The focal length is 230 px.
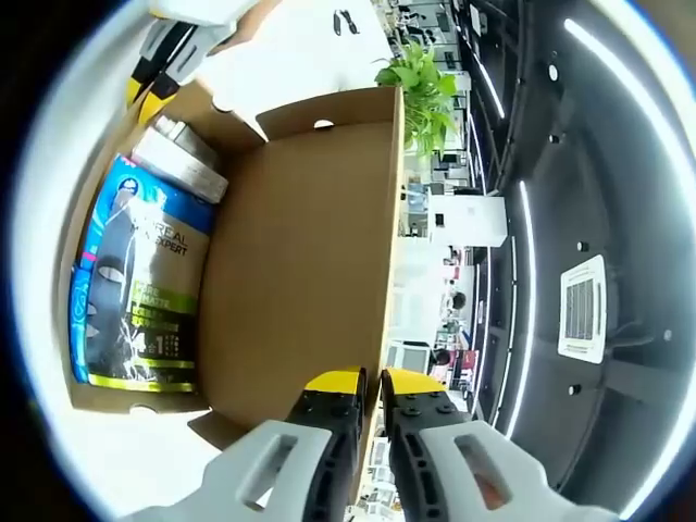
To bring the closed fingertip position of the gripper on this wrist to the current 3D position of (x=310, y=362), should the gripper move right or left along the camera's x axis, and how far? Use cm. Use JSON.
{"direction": "left", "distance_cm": 5.0}

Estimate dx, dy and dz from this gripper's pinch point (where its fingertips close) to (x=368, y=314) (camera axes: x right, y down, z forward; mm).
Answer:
(-8, -22, 23)

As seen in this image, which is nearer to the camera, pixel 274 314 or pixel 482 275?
pixel 274 314

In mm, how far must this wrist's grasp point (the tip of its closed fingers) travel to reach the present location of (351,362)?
28

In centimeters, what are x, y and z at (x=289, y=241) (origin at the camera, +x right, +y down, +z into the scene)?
(-6.0, -1.9, 17.9)

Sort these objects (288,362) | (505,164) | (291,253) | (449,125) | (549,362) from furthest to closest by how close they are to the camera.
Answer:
1. (505,164)
2. (549,362)
3. (449,125)
4. (291,253)
5. (288,362)

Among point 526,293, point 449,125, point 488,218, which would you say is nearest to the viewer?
point 449,125

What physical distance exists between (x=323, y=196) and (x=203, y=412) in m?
0.23

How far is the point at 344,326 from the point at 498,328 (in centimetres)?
586.2

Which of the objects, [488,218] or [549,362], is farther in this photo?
[488,218]

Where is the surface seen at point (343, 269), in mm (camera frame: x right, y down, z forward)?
(-15, 3, 162)

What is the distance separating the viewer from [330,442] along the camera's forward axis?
0.176 ft

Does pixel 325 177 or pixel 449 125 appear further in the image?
pixel 449 125

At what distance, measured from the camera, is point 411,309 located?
1.01 meters

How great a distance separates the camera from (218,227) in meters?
0.20

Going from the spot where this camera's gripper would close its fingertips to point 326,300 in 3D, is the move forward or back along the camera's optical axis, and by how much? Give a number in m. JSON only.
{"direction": "forward", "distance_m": 0.032}

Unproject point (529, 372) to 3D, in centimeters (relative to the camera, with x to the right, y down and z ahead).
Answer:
(261.7, 170.1, 263.8)

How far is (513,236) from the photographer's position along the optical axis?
4242 mm

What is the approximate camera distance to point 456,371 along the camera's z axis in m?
2.87

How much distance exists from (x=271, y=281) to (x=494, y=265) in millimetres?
6067

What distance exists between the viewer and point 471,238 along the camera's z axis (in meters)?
5.12

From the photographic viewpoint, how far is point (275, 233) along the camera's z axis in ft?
0.61

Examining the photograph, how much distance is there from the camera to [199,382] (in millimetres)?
165

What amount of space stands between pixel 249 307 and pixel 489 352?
20.388ft

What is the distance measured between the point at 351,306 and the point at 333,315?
15 mm

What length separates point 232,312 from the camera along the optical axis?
175 millimetres

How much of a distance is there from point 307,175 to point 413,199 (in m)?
3.91
